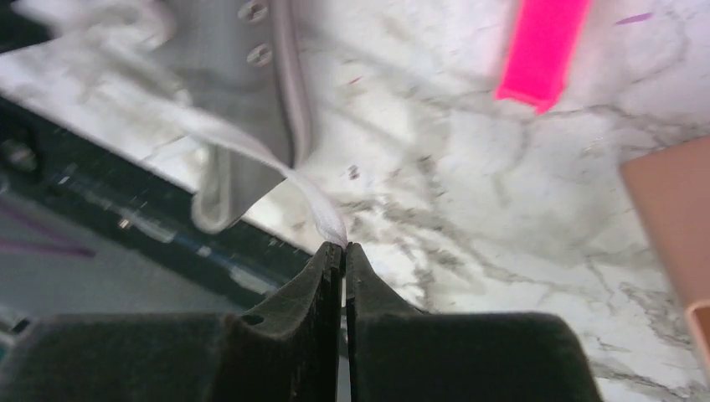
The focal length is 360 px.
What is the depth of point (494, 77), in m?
0.176
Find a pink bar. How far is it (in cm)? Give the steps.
Location: (551, 18)
Opposite edges: (512, 40), (570, 58)
Span in pixels = sqrt((570 - 512)^2 + (58 - 40)^2) = 61 px
True span: about 2.4 cm
Depth = focal length * true span / span in pixels = 360 * 2.4 / 61 = 14.2 cm
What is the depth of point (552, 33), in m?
0.141
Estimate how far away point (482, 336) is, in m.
0.032
